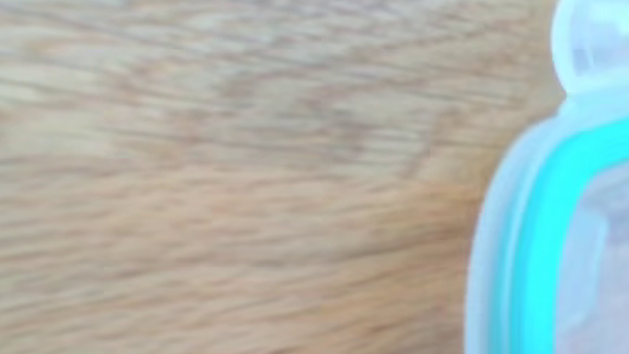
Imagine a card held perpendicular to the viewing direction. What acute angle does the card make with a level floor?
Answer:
45 deg
